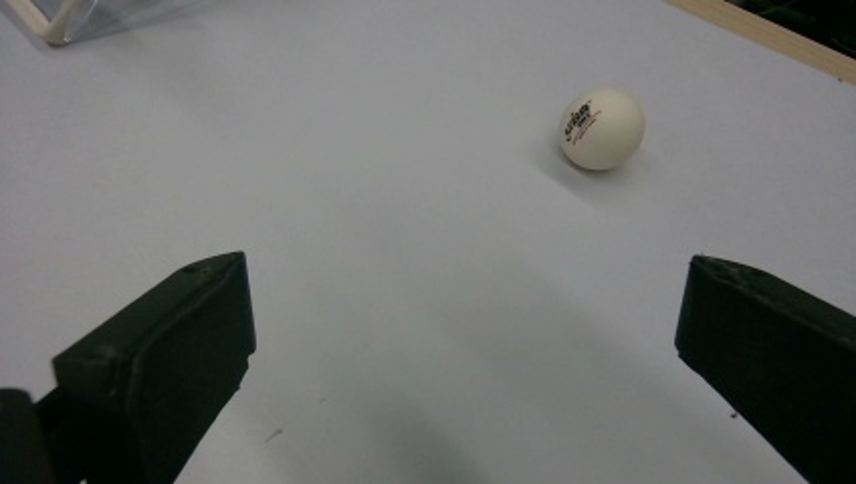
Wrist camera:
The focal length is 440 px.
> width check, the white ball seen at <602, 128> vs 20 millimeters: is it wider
yep
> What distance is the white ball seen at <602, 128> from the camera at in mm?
201
